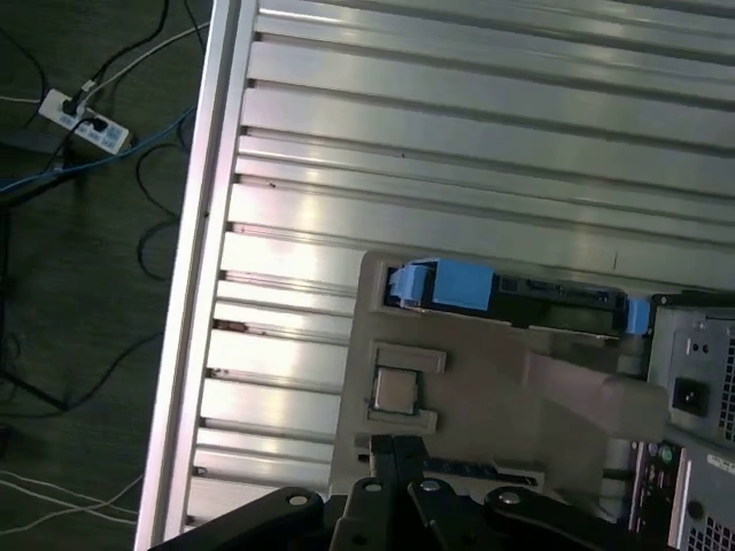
Input: Test: the small square chip width greater than 2 cm? Yes or no?
Output: Yes.
Input: Work out whether the small square chip or the disk is the more distant one. Use a full sentence.
Output: Depth comparison of the small square chip and the disk: the farther is the small square chip.
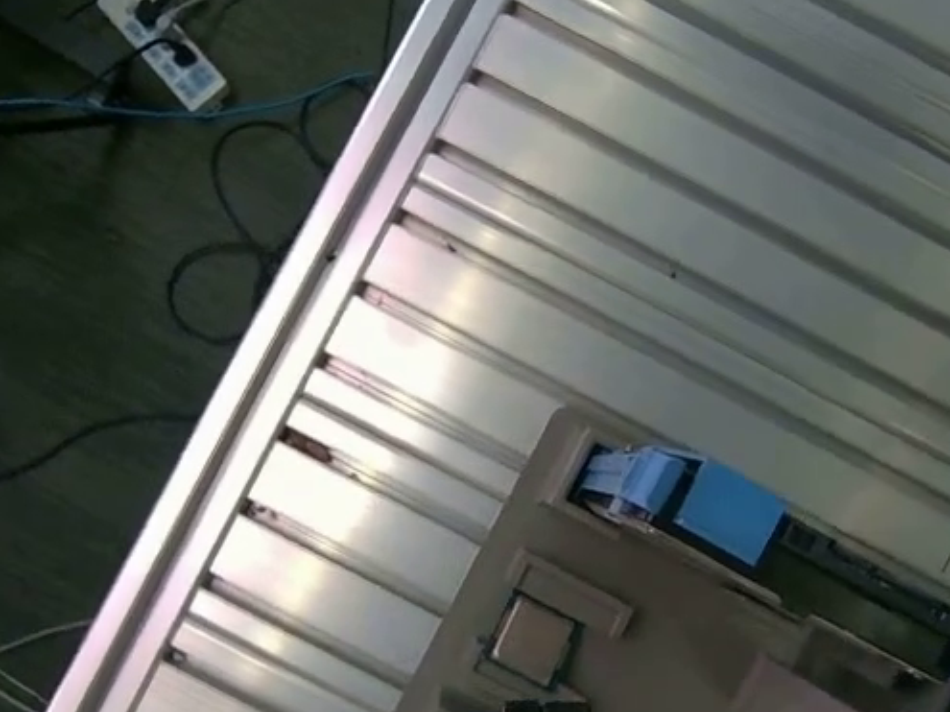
Input: Test: the disk width greater than 5 cm? Yes or no?
Output: No.
Input: Work out whether the small square chip or the disk is the more distant one. Use a full sentence.
Output: Depth comparison of the small square chip and the disk: the farther is the small square chip.
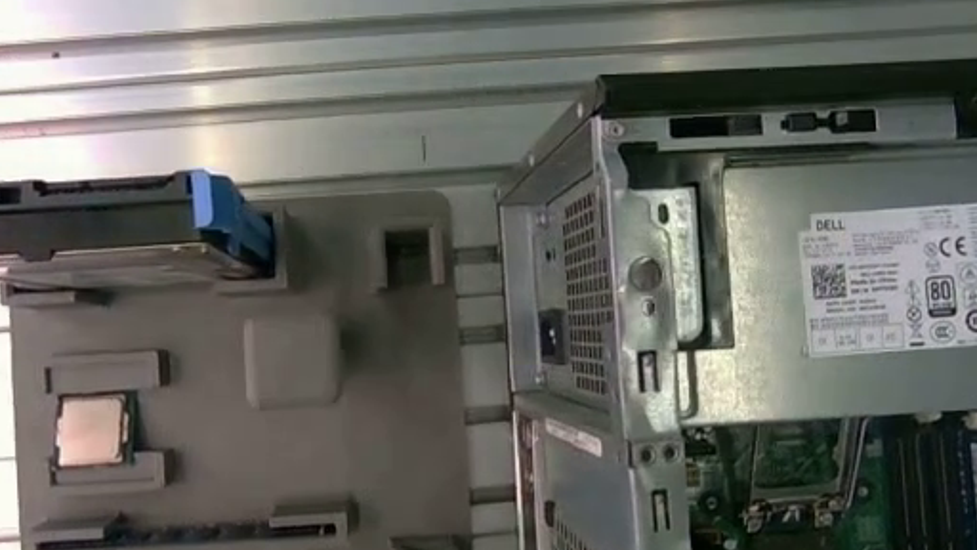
Input: Test: the processor chip width greater than 2 cm? Yes or no?
Output: Yes.
Input: Work out whether the disk or the processor chip is the more distant one. Use a full sentence.
Output: Depth comparison of the disk and the processor chip: the farther is the processor chip.
